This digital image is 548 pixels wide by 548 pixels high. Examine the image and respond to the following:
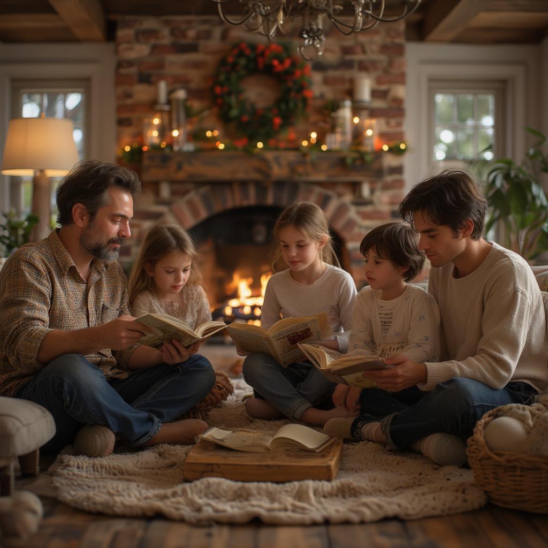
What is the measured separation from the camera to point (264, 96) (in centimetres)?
445

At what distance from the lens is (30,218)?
376 cm

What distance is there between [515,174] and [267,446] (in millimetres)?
2973

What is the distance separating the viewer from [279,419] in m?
2.40

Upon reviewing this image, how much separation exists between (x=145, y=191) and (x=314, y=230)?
2213 mm

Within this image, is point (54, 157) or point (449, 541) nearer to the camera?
point (449, 541)

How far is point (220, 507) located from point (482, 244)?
42.6 inches

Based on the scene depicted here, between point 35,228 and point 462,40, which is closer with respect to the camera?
point 35,228

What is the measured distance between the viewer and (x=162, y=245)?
95.0 inches

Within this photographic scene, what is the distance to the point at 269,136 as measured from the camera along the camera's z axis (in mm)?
4348

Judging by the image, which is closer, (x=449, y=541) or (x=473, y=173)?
(x=449, y=541)

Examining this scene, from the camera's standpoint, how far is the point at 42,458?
1.96 meters

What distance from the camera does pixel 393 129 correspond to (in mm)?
4414

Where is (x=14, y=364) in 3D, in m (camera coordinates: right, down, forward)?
(-0.73, 0.25, 1.90)

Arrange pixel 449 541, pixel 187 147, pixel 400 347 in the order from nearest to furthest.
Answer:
pixel 449 541, pixel 400 347, pixel 187 147

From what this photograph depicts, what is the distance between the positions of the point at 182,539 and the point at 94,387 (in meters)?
0.57

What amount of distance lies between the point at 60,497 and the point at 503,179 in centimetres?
337

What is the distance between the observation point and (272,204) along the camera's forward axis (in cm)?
442

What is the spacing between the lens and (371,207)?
4438 millimetres

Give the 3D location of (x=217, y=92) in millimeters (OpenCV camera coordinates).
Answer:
(-366, -1168, 4320)

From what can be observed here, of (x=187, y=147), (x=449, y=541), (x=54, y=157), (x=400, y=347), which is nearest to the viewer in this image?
(x=449, y=541)

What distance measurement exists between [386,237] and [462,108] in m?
3.05

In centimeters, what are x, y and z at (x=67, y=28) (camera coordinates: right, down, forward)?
(-135, -161, 441)
